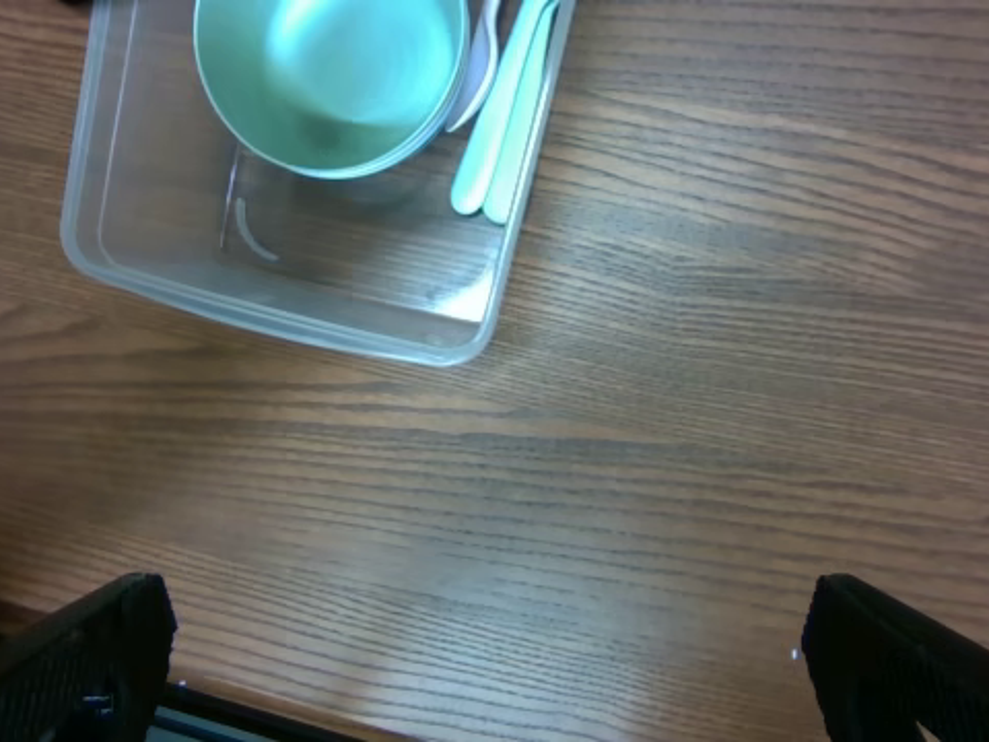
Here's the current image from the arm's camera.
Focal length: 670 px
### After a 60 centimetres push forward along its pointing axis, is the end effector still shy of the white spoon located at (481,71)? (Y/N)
N.

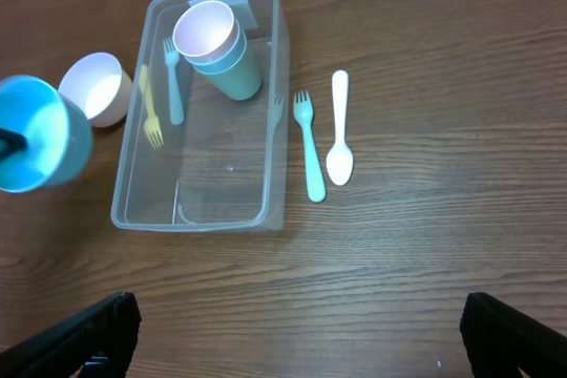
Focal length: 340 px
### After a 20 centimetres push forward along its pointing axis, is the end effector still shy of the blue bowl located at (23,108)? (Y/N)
Y.

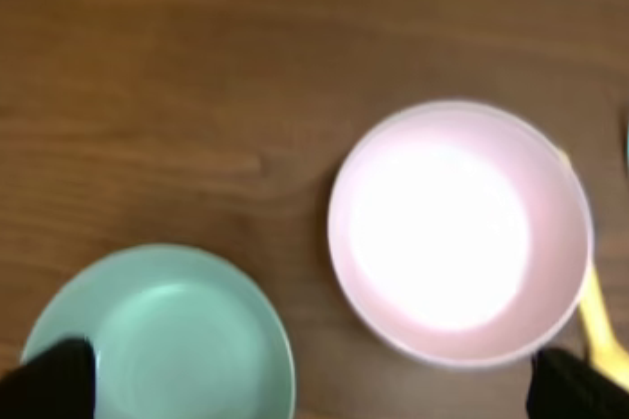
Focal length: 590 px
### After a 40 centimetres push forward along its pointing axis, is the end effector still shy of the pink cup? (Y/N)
N.

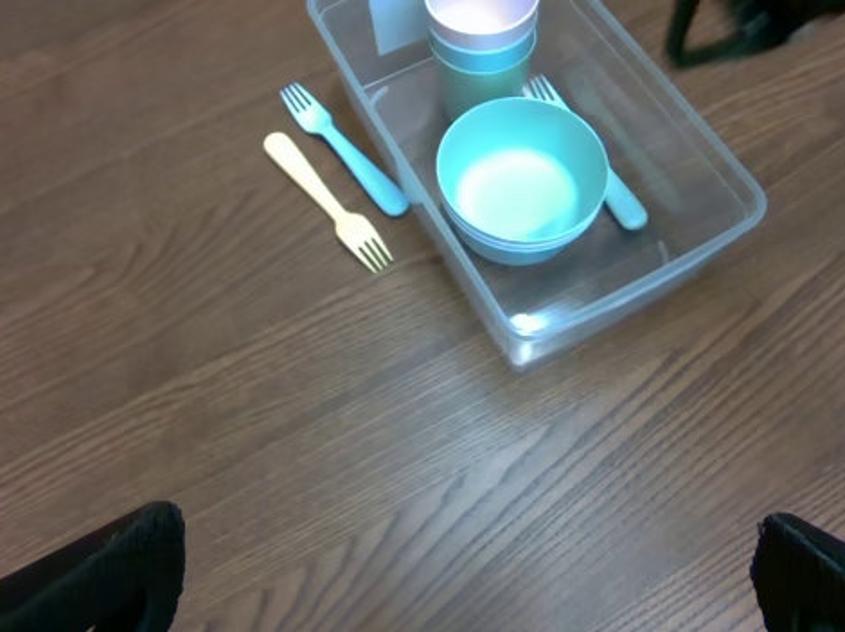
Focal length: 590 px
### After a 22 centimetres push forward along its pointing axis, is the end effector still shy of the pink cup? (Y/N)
Y.

